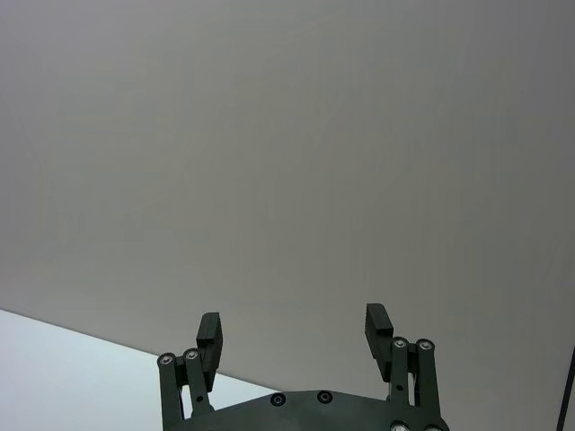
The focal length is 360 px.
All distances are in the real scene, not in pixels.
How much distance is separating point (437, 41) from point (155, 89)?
26.8 cm

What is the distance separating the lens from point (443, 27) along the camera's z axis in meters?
0.25

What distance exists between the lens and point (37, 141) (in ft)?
1.49

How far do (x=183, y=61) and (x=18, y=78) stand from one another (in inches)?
9.93

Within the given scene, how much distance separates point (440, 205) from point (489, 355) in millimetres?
138

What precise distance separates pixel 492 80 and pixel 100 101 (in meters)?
0.39

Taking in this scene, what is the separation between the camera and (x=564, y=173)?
24.7 cm

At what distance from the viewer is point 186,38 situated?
1.098 ft

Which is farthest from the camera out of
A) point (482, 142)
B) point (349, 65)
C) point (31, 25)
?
point (31, 25)

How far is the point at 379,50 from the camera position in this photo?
27.2 centimetres

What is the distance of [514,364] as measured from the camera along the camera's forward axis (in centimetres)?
29.4

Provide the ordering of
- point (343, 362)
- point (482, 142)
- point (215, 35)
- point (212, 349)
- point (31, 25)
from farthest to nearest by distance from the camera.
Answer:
point (31, 25) → point (343, 362) → point (215, 35) → point (482, 142) → point (212, 349)

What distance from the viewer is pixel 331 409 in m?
0.10

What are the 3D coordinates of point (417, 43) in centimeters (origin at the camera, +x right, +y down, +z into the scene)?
(9.8, -12.8, 26.1)

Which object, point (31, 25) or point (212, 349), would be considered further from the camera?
point (31, 25)

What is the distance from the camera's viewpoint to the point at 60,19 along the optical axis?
1.267 ft

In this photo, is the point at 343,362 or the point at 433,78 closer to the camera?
the point at 433,78

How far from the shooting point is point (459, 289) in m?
0.30

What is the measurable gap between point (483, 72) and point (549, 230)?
0.13 m

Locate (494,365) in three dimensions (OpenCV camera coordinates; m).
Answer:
(0.180, 0.128, 0.300)

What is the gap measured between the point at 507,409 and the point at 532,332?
0.08 m

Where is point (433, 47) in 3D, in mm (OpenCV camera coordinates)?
(109, -124, 258)

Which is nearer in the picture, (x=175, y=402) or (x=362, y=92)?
(x=175, y=402)
